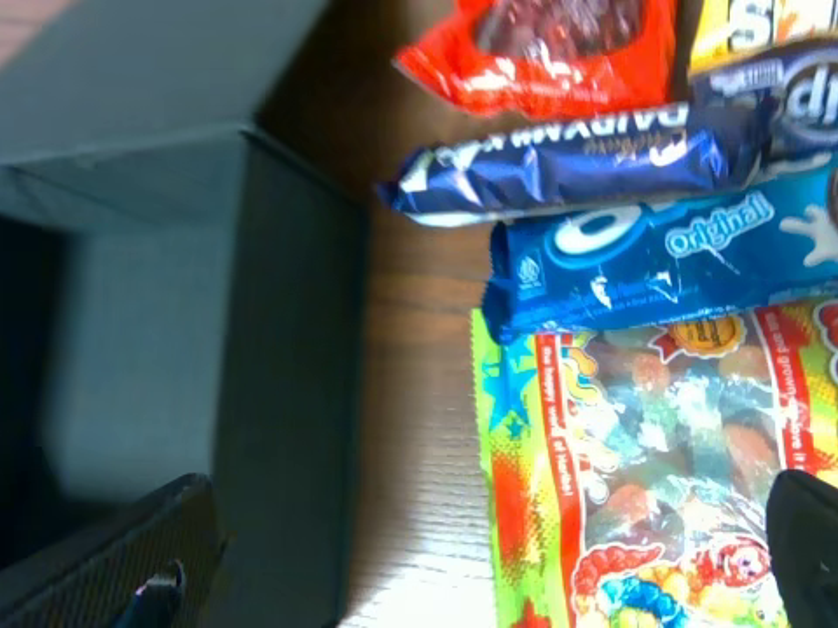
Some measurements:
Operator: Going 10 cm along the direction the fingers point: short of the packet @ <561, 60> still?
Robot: Yes.
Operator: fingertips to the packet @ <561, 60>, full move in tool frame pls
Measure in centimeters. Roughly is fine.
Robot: Shift 3 cm right, 7 cm up and 16 cm forward.
